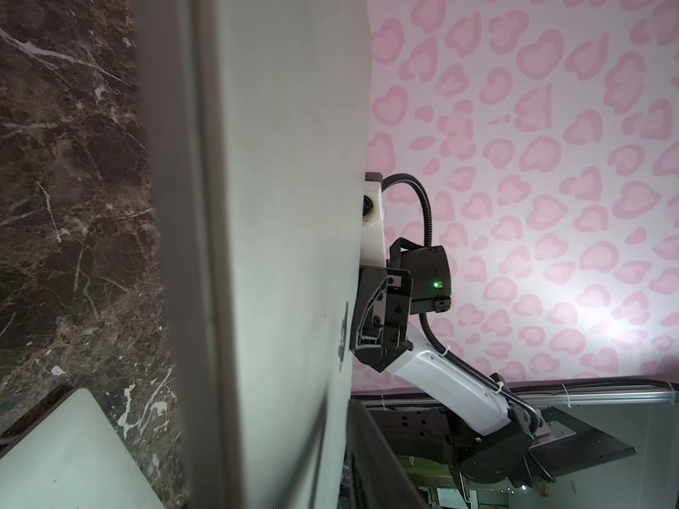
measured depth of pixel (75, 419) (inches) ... 9
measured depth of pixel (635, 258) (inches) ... 27
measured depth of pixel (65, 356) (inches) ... 9
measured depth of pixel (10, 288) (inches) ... 8
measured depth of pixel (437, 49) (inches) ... 23
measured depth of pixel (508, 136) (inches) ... 24
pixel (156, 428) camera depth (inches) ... 13
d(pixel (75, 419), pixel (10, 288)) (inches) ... 5
